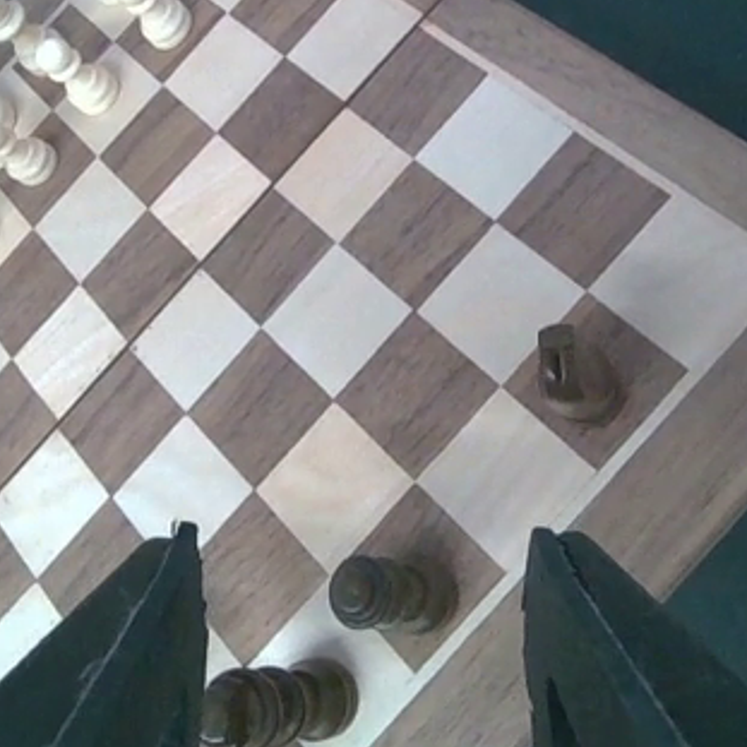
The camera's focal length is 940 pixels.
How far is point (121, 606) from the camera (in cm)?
7.4
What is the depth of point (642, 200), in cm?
22.7
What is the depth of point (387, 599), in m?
0.18
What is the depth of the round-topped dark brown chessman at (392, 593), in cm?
17.7
